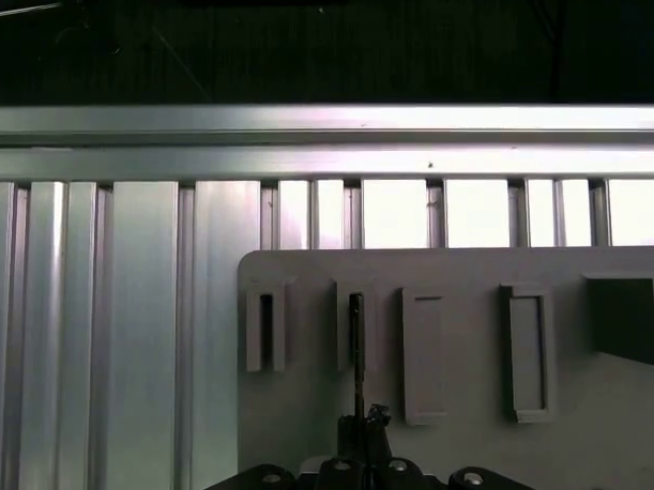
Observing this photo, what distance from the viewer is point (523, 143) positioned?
205mm

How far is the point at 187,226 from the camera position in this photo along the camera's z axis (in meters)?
0.200

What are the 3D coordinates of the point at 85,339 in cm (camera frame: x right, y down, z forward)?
(-11.2, 4.4, 19.5)

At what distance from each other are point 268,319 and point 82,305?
0.091m

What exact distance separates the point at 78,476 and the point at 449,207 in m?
0.212

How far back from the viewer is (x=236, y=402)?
19.2 centimetres

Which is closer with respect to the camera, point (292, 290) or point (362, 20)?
point (292, 290)

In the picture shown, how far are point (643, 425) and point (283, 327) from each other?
17.0 cm

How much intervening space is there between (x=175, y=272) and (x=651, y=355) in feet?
0.651

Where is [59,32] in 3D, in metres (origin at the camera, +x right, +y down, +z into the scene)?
(-0.647, -0.513, 1.023)

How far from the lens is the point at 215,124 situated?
0.660ft

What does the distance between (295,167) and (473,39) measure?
1024mm

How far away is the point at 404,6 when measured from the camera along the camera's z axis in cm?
104.4

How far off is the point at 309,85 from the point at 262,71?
4.71 inches

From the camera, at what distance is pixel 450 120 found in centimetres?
20.3

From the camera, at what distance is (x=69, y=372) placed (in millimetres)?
194

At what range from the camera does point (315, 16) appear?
1042 millimetres

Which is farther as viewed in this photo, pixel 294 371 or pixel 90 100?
pixel 90 100

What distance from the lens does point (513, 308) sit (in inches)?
7.17

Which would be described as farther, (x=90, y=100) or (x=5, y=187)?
(x=90, y=100)

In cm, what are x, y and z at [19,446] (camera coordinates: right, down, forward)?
(-14.1, 9.3, 19.2)
